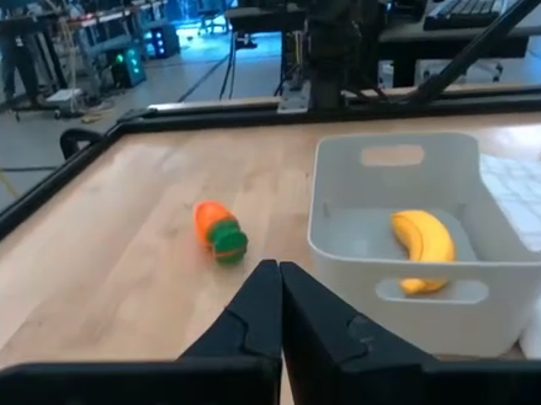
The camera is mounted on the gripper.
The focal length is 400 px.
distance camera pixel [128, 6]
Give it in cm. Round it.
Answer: approx. 397 centimetres
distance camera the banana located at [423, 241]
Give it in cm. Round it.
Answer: approx. 32 centimetres
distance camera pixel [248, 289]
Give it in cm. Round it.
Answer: approx. 8 centimetres
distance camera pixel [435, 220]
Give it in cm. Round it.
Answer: approx. 33 centimetres
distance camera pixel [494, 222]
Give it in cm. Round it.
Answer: approx. 30 centimetres
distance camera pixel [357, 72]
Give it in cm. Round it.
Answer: approx. 66 centimetres
